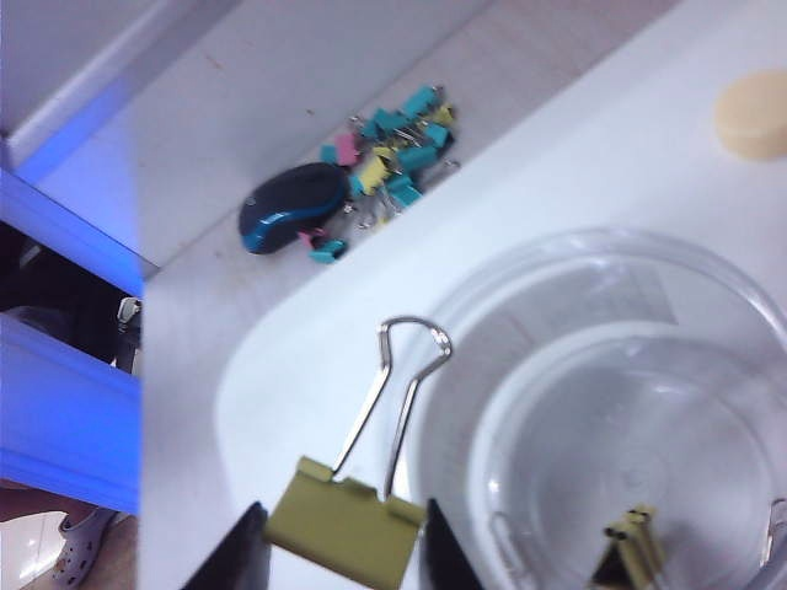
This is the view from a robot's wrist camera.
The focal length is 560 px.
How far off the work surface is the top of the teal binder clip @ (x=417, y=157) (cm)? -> Around 1.6 cm.
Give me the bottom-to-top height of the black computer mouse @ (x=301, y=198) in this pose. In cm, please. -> Around 3.6 cm.
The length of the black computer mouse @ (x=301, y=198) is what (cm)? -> Around 9.4 cm.
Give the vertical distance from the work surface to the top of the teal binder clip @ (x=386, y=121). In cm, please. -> Around 1.6 cm.
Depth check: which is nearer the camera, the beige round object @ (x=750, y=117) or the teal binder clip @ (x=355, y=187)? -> The beige round object.
